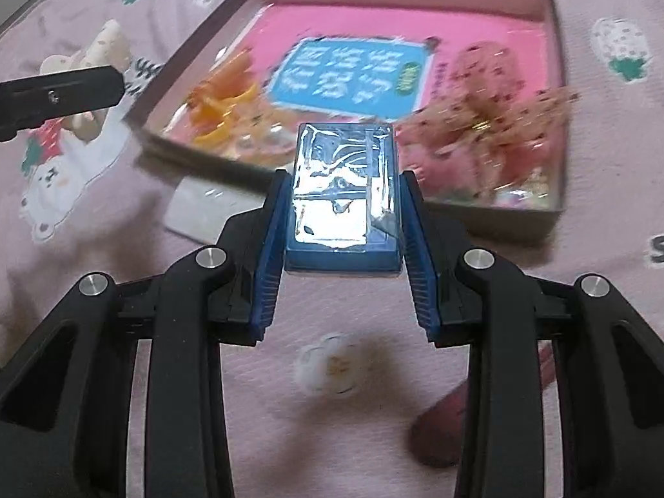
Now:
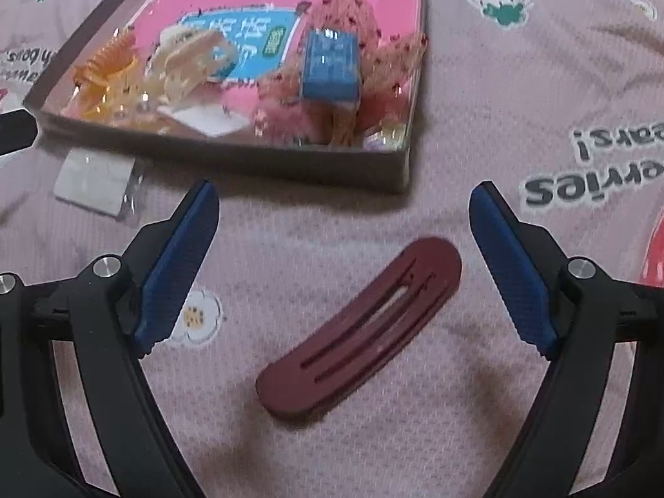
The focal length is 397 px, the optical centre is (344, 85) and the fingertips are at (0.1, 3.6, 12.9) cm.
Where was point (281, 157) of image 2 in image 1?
[433, 208]
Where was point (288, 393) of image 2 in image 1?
[442, 441]
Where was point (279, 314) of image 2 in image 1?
[428, 364]
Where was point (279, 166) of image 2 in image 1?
[428, 215]
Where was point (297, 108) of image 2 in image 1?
[451, 160]
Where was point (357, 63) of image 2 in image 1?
[503, 113]
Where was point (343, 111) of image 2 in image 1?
[490, 163]
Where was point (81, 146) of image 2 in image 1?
[196, 176]
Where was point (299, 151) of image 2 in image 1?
[454, 205]
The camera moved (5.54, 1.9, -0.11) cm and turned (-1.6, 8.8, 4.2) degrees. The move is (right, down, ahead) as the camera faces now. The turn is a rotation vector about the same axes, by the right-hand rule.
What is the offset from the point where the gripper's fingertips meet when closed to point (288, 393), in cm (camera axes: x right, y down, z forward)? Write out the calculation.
In image 1: (442, 441)
Lens distortion: too large to triangulate
Depth by eye ≈ 11.6 cm
Right of the camera ≈ -2.1 cm
Down from the camera ≈ 11.7 cm
Offset = (right, down, depth) - fingertips = (-2.1, 11.7, 11.6) - (0.1, 3.6, 12.9) = (-2.2, 8.1, -1.3) cm
Would the fingertips close on that exact spot? no
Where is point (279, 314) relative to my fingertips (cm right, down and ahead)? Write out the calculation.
In image 1: (428, 364)
Lens distortion: too large to triangulate
Depth by eye ≈ 15.9 cm
Right of the camera ≈ -3.0 cm
Down from the camera ≈ 10.6 cm
Offset = (right, down, depth) - fingertips = (-3.0, 10.6, 15.9) - (0.1, 3.6, 12.9) = (-3.1, 7.0, 3.0) cm
Would the fingertips close on that exact spot? no
